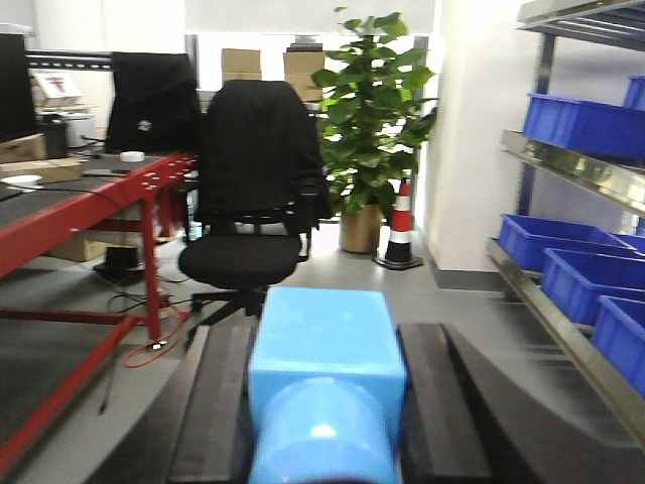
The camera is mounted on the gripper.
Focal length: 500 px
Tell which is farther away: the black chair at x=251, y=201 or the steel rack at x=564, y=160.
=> The black chair
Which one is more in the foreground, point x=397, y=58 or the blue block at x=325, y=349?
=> The blue block at x=325, y=349
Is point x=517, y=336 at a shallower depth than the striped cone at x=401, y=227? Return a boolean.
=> True
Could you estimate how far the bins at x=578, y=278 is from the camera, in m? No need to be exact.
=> 1.69 m
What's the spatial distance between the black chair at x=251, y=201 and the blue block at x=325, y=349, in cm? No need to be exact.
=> 230 cm
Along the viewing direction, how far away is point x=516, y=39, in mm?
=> 2305 mm
